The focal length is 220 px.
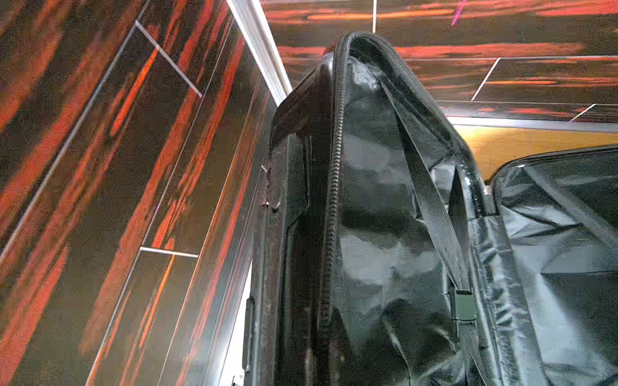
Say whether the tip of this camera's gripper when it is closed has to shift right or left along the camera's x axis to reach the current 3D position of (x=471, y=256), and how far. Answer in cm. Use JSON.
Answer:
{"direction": "right", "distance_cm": 17.6}

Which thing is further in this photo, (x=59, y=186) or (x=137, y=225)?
(x=137, y=225)

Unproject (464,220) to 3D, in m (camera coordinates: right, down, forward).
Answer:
(0.168, 0.028, 0.237)

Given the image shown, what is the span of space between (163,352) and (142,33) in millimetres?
417

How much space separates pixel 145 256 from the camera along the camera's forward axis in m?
0.29

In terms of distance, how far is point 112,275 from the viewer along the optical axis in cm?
25.7

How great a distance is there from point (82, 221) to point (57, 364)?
5.40 inches

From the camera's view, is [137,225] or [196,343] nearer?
[137,225]

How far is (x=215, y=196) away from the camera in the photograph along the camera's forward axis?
401 mm

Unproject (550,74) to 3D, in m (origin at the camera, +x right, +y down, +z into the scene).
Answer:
(0.441, -0.205, 0.397)

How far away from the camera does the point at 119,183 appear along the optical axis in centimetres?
25.4

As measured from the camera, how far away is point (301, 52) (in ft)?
1.54

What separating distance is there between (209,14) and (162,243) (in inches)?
13.47

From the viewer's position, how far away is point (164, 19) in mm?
281

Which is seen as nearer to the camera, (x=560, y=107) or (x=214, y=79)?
(x=214, y=79)

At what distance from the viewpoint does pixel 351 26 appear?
397 mm

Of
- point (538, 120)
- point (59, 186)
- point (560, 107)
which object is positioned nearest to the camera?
point (59, 186)

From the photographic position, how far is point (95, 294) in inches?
9.59

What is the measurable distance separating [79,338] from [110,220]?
0.12m

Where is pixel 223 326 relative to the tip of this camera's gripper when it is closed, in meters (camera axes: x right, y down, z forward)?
(-0.190, 0.217, 0.365)

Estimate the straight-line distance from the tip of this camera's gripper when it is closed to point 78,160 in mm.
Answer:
279

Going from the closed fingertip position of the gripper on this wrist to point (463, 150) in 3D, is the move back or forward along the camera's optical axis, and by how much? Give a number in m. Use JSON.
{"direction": "forward", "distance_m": 0.140}

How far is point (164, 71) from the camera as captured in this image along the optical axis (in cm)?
28.9

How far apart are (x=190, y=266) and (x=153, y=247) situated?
0.262 ft

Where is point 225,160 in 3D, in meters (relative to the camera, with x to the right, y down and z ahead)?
(-0.166, -0.059, 0.415)

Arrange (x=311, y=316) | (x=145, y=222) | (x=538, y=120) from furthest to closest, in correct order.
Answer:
1. (x=538, y=120)
2. (x=145, y=222)
3. (x=311, y=316)
